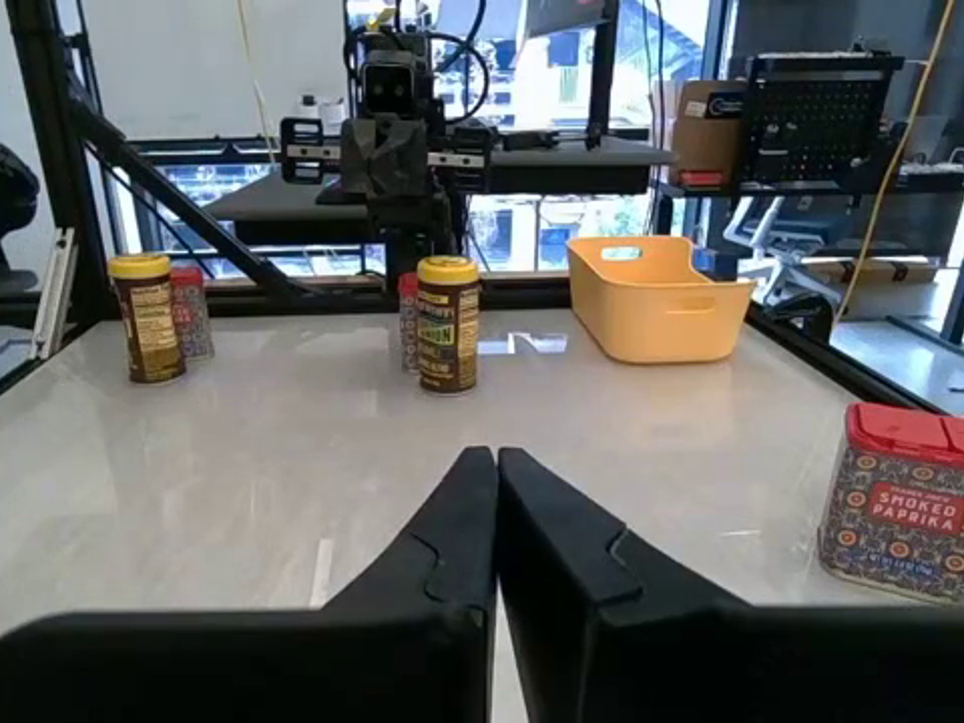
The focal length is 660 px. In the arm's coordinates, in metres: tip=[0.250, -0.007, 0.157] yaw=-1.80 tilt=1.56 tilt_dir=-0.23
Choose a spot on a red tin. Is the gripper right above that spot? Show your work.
Red tin: at (918, 501)
Where the gripper would land: below the image
Error right in the image ~ 0.217 m
Error up in the image ~ 0.167 m
Image right, in the arm's axes = (cos(yaw), sin(yaw)) = (cos(-1.80), sin(-1.80)) = (-0.227, -0.974)
Image up, in the arm's axes = (-sin(yaw), cos(yaw)) = (0.974, -0.227)
Move = error right * image right + error up * image up = 0.217 * (-0.227, -0.974) + 0.167 * (0.974, -0.227) = (0.113, -0.249) m
New position = tip + move = (0.250, -0.007) + (0.113, -0.249) = (0.363, -0.256) m
Distance to move = sqrt(0.113**2 + (-0.249)**2) = 0.273 m
Lined up (within 0.02 m)? 0.273 >= 0.02, so no
